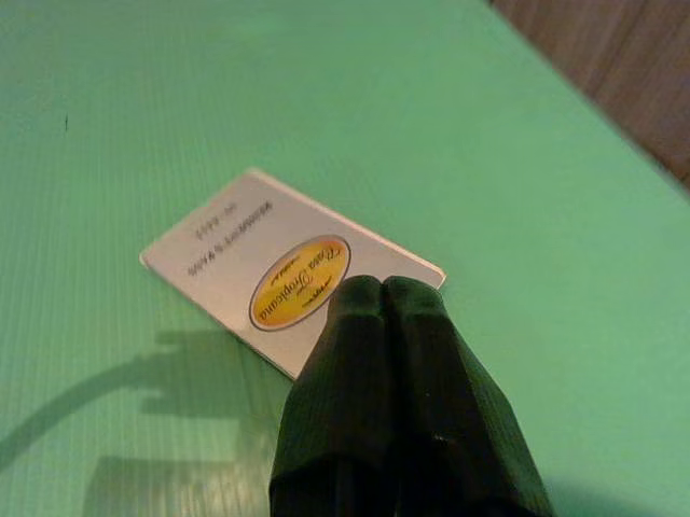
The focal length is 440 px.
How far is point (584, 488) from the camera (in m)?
0.101
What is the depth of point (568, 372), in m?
0.116
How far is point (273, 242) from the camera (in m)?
0.138
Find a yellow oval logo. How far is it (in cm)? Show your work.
Position in the image: (283, 280)
Endpoints: (256, 326), (342, 240)
Apparent size = √((342 − 256)² + (326 − 240)²) = 122 px
Real size ≈ 3.7 cm
Depth = focal length × real size / apparent size = 440 × 3.7 / 122 = 13.3 cm
